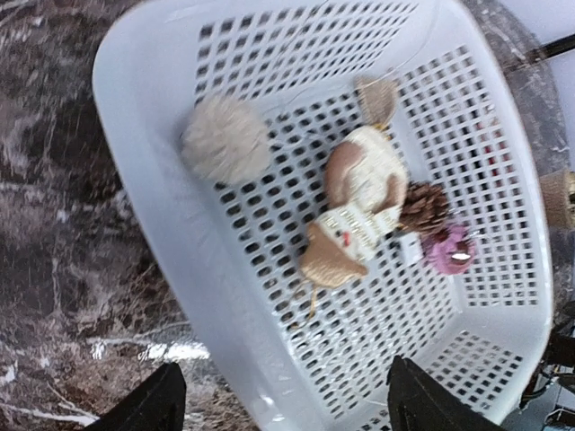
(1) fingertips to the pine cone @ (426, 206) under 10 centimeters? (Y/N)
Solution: N
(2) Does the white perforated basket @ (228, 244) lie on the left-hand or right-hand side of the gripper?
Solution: left
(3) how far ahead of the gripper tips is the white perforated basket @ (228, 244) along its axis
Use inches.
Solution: 4.5
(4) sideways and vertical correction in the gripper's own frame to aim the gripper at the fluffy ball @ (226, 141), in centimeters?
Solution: left by 3.2 and up by 5.8
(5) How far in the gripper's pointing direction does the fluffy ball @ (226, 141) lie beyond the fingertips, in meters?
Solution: 0.103
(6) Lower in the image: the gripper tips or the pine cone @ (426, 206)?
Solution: the gripper tips
